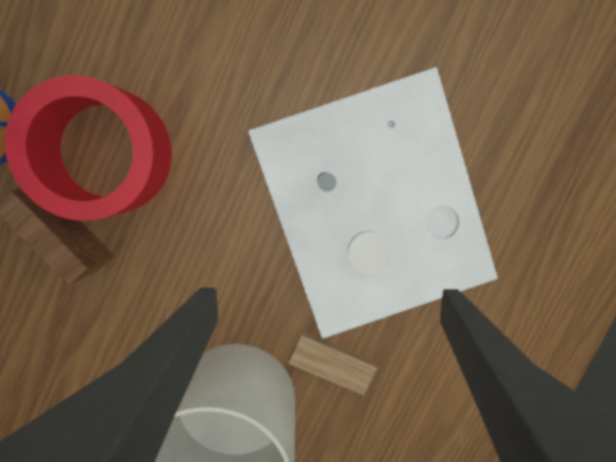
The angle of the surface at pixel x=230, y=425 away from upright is 90 deg.
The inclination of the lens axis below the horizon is 82 deg.
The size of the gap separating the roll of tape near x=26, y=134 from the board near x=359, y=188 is 66 mm.
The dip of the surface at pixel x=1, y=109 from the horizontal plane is 90 deg.
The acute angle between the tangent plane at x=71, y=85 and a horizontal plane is 0 deg.
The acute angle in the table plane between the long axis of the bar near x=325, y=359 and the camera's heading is 69 deg.
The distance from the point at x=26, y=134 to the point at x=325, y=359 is 291 mm.
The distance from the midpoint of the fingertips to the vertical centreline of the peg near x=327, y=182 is 26 mm.
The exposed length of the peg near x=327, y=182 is 61 mm.
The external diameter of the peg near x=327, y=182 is 13 mm.
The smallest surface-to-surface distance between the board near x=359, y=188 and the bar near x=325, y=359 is 4 mm.
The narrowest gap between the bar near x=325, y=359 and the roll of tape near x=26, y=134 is 172 mm.
